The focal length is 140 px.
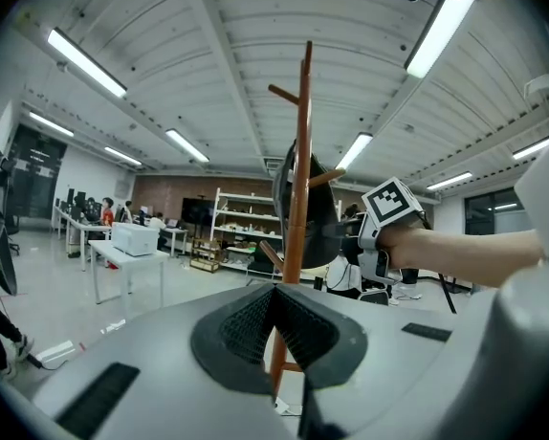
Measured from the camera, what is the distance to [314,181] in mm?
262

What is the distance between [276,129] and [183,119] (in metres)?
1.681

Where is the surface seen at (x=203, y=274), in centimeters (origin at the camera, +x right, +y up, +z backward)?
(-148.7, -114.7, -276.7)

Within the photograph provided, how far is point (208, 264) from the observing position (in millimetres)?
2981

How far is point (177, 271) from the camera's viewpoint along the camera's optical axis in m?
2.597

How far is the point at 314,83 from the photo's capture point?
1.225 m

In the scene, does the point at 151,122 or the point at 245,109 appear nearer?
the point at 245,109

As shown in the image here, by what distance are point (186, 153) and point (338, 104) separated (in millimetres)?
3260

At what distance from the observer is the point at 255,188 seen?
3.874 m

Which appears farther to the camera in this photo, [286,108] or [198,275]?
[198,275]

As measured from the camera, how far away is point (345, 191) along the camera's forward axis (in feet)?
11.809

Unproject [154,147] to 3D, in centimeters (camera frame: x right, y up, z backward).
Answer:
(-307.9, 181.7, -280.0)

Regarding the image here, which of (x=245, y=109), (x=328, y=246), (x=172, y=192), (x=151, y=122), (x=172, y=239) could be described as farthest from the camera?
(x=172, y=192)

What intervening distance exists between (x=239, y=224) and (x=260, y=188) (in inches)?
43.93

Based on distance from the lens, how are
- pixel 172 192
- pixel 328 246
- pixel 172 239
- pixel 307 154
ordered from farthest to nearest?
pixel 172 192 → pixel 172 239 → pixel 328 246 → pixel 307 154

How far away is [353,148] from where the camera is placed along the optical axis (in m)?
1.849

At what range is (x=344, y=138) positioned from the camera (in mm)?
2141

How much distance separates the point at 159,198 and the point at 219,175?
91.56 inches

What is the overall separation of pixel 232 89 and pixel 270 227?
2886 millimetres

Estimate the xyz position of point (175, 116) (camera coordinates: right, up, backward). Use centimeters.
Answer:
(-170.9, 176.9, -184.2)

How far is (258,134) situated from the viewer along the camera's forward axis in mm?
2343

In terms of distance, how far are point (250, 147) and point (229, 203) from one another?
1580mm

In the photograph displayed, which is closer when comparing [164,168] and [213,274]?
[213,274]
